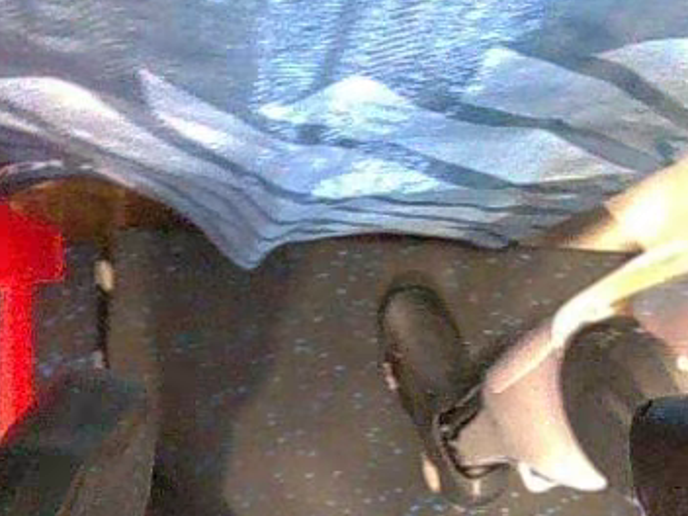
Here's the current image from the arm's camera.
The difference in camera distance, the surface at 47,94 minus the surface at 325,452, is -15 in.
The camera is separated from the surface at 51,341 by 24 in.
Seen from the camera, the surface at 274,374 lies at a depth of 26 in.
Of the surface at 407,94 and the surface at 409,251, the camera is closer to the surface at 407,94.
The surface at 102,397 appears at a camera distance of 3 in.
